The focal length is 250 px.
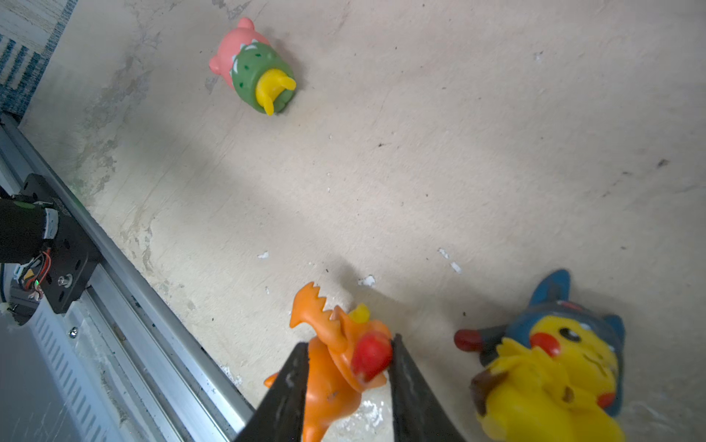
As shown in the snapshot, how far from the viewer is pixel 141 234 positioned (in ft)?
0.781

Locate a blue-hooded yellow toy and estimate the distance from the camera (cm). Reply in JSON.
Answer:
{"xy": [550, 364], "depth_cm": 8.7}

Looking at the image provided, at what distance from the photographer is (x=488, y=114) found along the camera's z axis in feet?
0.471

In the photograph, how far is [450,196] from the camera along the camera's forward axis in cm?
14.4

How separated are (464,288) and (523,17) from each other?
0.151 m

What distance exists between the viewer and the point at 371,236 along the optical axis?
0.157 metres

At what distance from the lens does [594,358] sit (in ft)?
0.276

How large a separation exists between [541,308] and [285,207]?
15.6 centimetres

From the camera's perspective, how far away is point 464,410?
126 millimetres

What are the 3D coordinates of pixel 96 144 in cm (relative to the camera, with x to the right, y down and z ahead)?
(-30.1, -8.2, 29.5)

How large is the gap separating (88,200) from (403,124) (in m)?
0.353

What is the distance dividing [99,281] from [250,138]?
0.215 metres

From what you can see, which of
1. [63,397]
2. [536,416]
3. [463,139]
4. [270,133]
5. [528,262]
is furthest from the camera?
[63,397]

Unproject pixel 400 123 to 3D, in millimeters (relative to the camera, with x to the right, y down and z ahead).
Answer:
(34, -57, 162)

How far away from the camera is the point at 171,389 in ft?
0.647

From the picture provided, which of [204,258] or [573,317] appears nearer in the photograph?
[573,317]

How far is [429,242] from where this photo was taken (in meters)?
0.144

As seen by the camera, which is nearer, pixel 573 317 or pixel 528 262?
pixel 573 317

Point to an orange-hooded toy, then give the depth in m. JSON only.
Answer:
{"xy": [335, 355], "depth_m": 0.112}
